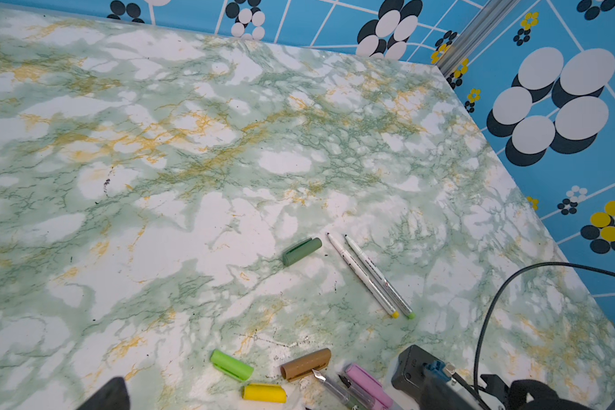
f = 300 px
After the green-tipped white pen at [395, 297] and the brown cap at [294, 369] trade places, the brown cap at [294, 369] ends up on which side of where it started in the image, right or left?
right

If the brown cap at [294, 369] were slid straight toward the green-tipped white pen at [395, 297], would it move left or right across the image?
right

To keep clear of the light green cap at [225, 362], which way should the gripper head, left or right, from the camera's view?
right

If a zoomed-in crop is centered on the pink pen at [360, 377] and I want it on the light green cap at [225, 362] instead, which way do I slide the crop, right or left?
left

